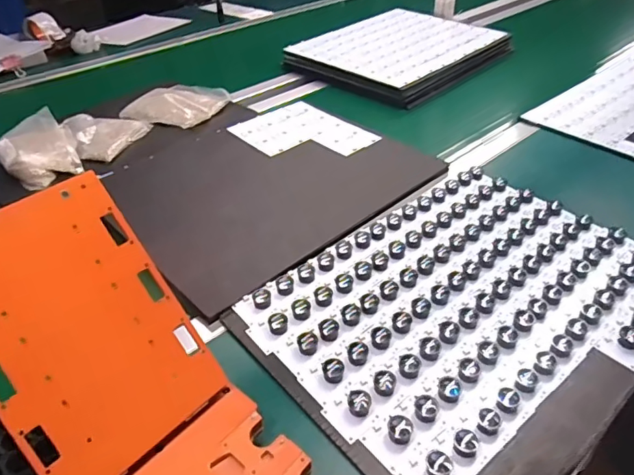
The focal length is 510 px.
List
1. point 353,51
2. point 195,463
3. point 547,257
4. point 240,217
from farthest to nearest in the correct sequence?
1. point 353,51
2. point 240,217
3. point 547,257
4. point 195,463

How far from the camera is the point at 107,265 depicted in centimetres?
44.0

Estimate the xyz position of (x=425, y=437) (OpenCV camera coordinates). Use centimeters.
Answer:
(10.0, 18.3, 47.1)

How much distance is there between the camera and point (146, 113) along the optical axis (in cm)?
97.4

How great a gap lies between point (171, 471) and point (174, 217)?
0.426 metres

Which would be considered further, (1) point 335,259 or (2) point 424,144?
(2) point 424,144

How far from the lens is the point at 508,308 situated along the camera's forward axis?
595 mm

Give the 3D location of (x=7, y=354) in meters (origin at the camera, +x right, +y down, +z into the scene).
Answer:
(-0.237, 0.090, 0.385)

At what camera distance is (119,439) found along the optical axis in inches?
16.43

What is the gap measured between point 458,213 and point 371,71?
19.11 inches

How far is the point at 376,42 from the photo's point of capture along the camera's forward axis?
49.36 inches

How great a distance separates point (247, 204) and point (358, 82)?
1.467 ft

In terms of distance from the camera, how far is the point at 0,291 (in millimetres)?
392

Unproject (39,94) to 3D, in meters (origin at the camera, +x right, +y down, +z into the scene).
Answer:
(-0.706, -0.363, 1.262)

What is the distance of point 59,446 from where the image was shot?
1.282 feet

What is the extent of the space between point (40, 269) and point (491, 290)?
0.474 m

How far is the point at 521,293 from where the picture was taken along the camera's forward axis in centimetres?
61.3

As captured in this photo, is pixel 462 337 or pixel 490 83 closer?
pixel 462 337

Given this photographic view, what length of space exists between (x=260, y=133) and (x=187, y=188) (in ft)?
0.627

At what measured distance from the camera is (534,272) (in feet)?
2.092

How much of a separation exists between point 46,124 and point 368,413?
756mm

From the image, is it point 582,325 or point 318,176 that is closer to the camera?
point 582,325

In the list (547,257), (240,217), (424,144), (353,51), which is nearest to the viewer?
(547,257)
